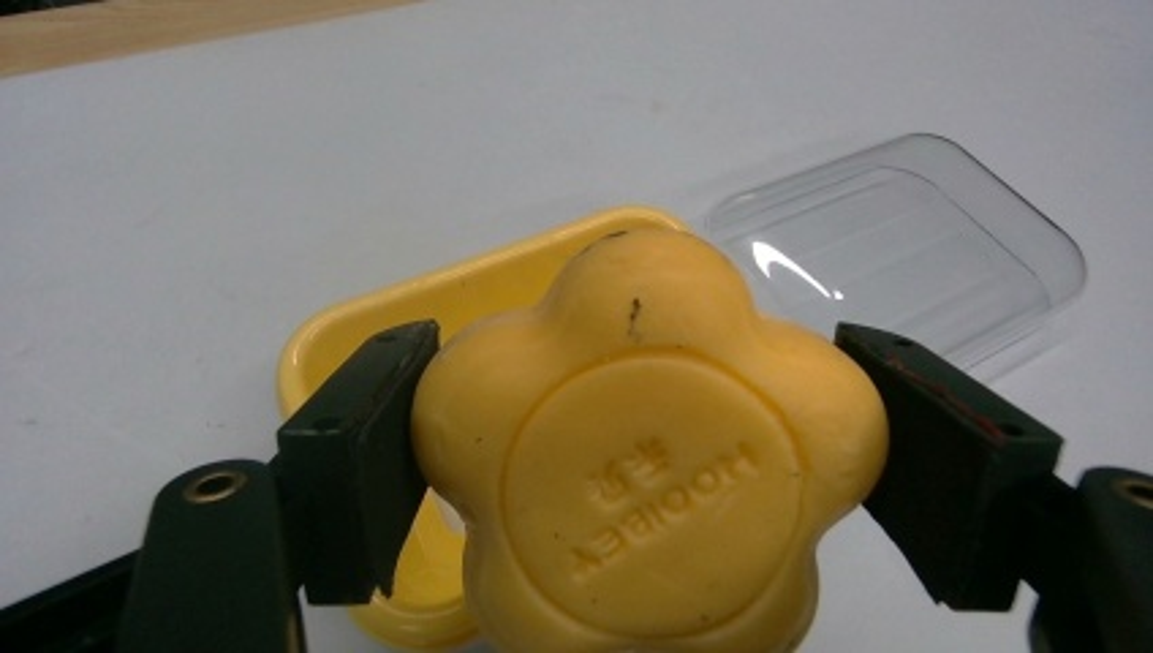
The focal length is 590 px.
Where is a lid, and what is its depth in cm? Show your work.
Pixel: (901, 246)
Edges: (757, 185), (1060, 307)
Size in the image = √((1060 - 757)² + (307 - 185)²) = 327 px
True size ≈ 12.8 cm
Distance = focal length × true size / size in the image = 590 × 12.8 / 327 = 23.1 cm
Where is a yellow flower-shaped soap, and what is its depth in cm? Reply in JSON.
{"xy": [654, 463], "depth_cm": 6.7}
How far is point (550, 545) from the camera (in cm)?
6.8
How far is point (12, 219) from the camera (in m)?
0.214
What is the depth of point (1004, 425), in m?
0.067
